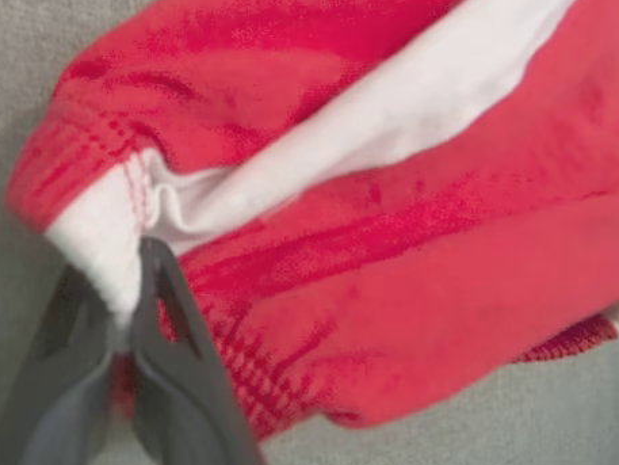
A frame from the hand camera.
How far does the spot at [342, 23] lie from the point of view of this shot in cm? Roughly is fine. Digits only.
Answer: 14
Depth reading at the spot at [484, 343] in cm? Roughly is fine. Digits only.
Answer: 15
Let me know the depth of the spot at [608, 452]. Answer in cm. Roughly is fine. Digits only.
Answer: 32
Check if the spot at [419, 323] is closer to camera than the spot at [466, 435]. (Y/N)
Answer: Y
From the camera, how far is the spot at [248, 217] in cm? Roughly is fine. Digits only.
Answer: 12
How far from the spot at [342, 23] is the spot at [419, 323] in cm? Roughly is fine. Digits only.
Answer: 6
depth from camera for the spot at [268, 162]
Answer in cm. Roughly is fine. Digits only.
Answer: 12
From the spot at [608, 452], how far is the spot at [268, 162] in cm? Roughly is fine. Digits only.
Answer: 25
